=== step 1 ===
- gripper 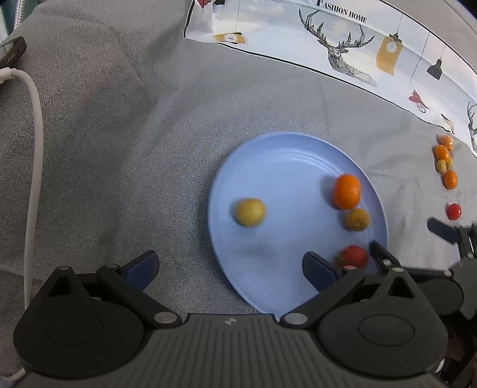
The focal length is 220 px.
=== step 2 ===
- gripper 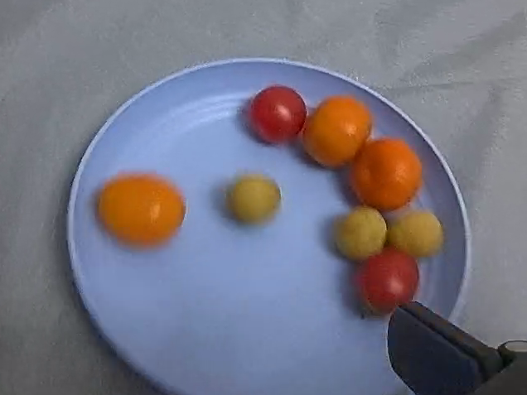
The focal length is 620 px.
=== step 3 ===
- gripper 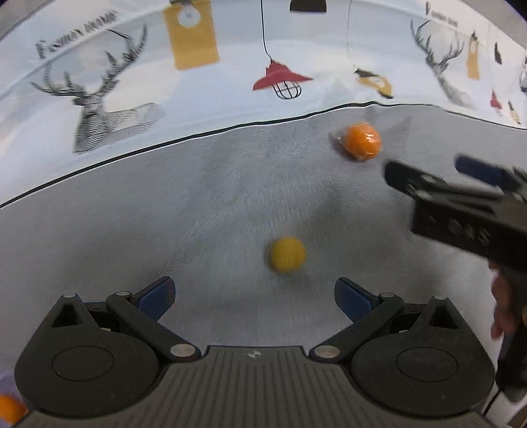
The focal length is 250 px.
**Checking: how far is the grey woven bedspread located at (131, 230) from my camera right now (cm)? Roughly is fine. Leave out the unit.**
19

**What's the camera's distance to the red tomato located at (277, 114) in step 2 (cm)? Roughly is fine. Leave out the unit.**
33

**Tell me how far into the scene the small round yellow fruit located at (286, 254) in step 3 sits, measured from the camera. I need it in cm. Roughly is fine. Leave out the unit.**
19

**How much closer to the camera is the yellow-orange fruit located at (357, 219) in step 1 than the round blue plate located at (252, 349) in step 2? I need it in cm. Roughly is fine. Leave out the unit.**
7

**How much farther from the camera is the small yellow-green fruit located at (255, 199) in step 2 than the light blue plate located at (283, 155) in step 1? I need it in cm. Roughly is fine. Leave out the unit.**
6

